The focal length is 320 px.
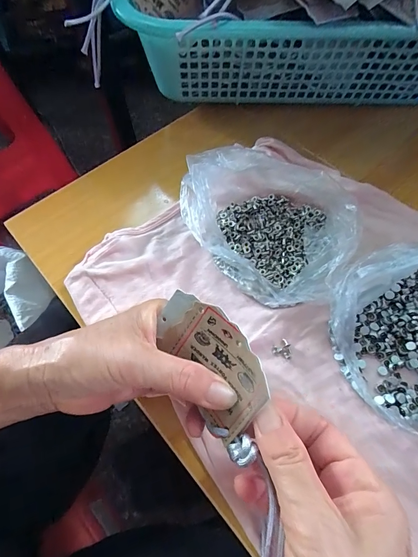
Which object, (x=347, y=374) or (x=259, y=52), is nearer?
(x=347, y=374)

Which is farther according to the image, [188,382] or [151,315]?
[151,315]

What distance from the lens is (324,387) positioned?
23.7 centimetres

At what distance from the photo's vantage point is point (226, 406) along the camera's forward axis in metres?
0.184

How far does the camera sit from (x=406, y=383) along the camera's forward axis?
234 millimetres

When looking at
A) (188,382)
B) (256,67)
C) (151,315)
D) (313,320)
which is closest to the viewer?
(188,382)

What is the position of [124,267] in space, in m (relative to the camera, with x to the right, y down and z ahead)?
(-0.074, -0.009, 0.282)

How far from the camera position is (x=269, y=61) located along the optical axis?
31.9 centimetres

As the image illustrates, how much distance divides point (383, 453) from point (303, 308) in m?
0.112

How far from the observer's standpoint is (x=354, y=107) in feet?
1.231

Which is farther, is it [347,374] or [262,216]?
[262,216]

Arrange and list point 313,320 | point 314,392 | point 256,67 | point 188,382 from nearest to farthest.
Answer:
point 188,382 < point 314,392 < point 313,320 < point 256,67

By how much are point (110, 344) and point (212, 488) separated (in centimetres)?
11.9

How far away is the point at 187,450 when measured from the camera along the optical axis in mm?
226

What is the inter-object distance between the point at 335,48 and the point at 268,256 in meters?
0.209

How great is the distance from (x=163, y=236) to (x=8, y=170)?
63.0 centimetres

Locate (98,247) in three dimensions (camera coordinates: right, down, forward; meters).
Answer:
(-0.099, -0.028, 0.289)

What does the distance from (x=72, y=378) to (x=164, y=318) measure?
62 mm

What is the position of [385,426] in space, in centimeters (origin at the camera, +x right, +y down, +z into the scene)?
(12.2, 10.2, 22.3)

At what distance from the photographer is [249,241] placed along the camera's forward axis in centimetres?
29.4

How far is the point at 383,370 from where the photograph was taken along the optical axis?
23.9 cm

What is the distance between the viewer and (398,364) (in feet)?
0.788

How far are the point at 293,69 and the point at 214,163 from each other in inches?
5.70
